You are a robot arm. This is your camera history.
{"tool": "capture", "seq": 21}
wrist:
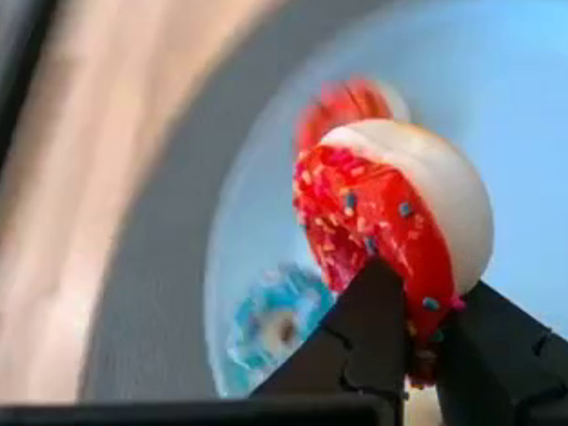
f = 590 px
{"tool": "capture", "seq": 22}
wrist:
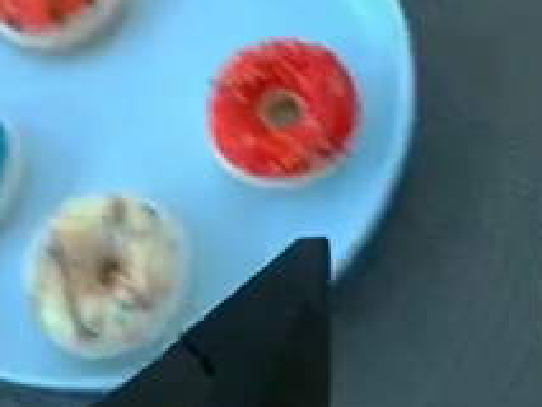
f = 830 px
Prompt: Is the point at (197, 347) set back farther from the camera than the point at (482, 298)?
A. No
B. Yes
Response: A

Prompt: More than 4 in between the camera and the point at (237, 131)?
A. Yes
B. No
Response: A

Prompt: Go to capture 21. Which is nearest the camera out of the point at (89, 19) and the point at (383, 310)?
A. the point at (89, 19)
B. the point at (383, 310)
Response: B

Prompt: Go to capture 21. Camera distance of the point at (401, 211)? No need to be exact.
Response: 3 in

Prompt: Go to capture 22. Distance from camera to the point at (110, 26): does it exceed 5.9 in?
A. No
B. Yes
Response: B

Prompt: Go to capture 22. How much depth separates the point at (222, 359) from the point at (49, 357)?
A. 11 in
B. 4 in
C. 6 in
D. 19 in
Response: C

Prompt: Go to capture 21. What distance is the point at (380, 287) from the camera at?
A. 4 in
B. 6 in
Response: A

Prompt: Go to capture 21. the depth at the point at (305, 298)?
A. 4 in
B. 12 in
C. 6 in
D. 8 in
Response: D

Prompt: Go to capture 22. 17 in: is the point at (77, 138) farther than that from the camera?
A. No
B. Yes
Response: A

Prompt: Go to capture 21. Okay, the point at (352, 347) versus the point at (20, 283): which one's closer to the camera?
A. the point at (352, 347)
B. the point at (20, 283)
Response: A

